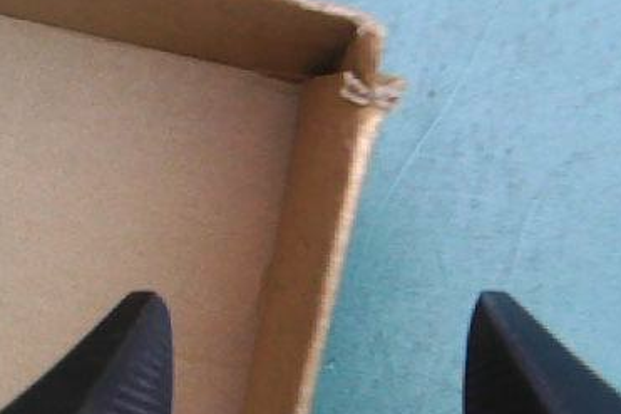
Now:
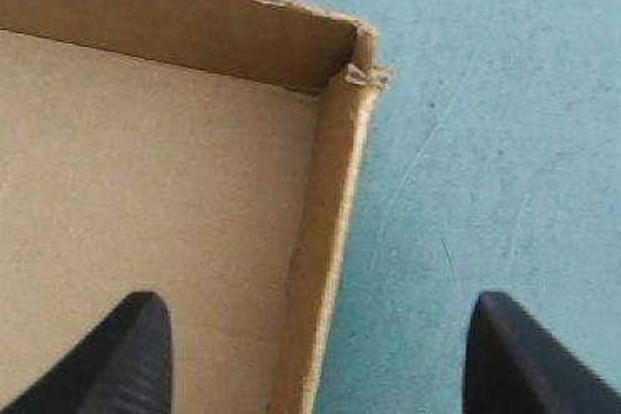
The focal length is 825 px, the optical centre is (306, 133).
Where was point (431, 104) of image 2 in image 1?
[430, 94]
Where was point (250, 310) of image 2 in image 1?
[216, 332]
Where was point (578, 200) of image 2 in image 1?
[594, 207]
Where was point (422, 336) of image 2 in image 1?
[411, 359]
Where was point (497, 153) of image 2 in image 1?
[505, 152]
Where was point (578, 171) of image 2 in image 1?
[596, 175]
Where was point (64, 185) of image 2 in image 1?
out of view
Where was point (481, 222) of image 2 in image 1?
[483, 231]
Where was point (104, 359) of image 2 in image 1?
on the gripper
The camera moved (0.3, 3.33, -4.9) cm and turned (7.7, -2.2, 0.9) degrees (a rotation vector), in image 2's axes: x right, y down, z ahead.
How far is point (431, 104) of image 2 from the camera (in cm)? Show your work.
Same point in image 1: (430, 94)
Lens distortion: small
Corrected for the turn = (430, 94) rotated by (-7.7, 2.2, -0.9) degrees = (463, 203)
Parallax in y = 203 - 104 = 99 px
Pixels from centre = 203 - 133 = 70 px
Depth = (focal length * move down - pixels from centre * move ahead) / parallax = (825 * 3.33 - 70 * (-4.9)) / 99 = (2747.25 - (-343)) / 99 = 3090.25 / 99 = 31.2 cm
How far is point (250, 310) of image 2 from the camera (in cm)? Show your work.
Same point in image 1: (216, 332)
Lens distortion: small
Corrected for the turn = (216, 332) rotated by (-7.7, 2.2, -0.9) degrees = (249, 454)
Parallax in y = 454 - 310 = 144 px
Pixels from centre = 454 - 133 = 321 px
Depth = (focal length * move down - pixels from centre * move ahead) / parallax = (825 * 3.33 - 321 * (-4.9)) / 144 = (2747.25 - (-1572.9)) / 144 = 4320.15 / 144 = 30.0 cm
